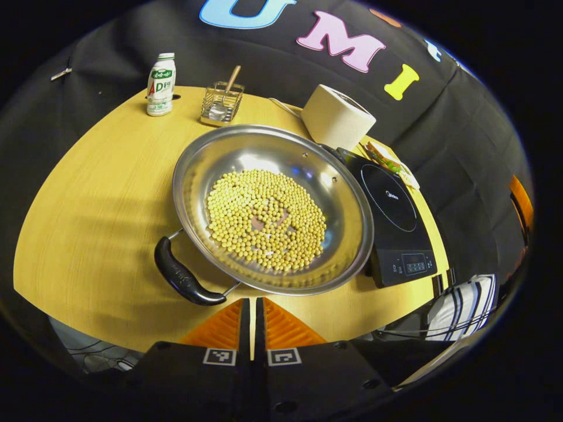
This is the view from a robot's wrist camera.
Input: Which is the closer of the two, the wide steel pot at (205,170) or the white toaster at (335,119)?
Output: wide steel pot
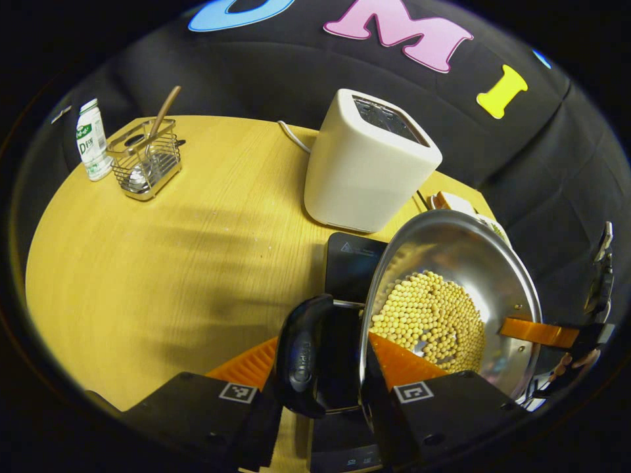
Input: Which is the closer of the two, the spot at pixel (190,339) or the steel pot at (465,263)?
Output: spot at pixel (190,339)
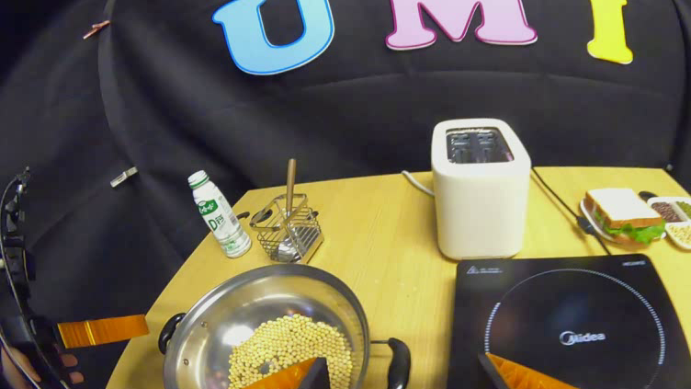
Input: Which is the closer of the two, the pot at (241,301) or the white toaster at (480,188)?
Output: white toaster
